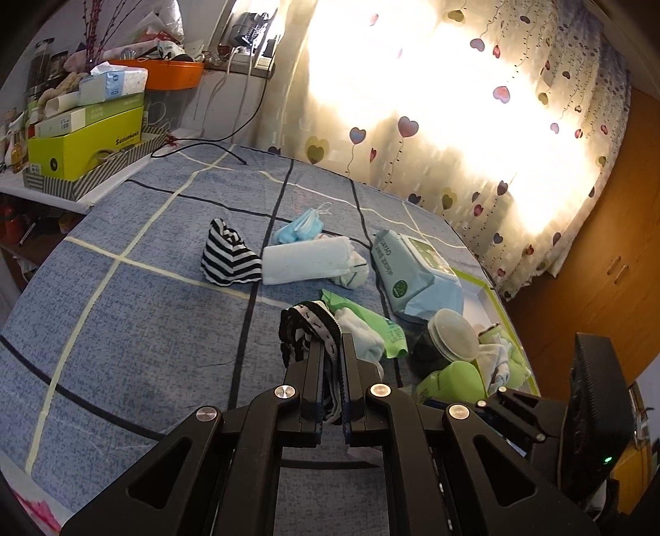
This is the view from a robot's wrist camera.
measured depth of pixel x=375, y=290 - 34.0 cm
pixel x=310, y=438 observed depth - 6.7 cm
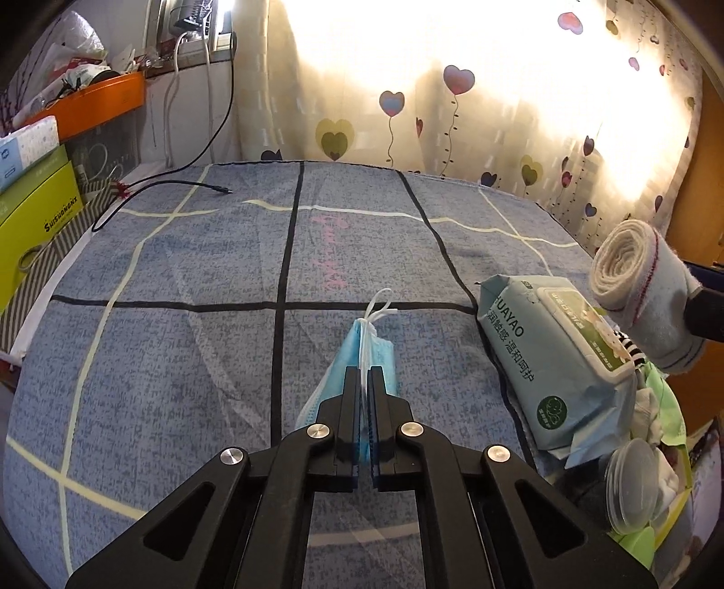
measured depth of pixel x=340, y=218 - 30.5 cm
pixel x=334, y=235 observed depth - 28.0 cm
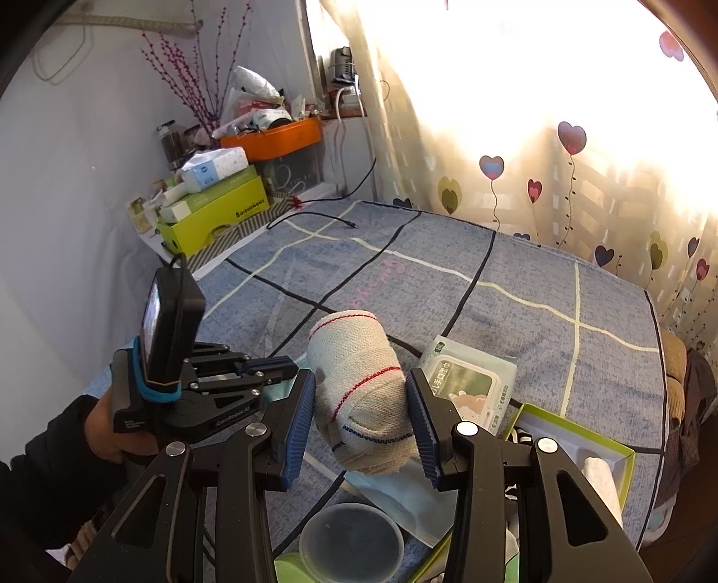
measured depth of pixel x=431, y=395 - 9.7 cm
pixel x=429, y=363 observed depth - 22.7 cm
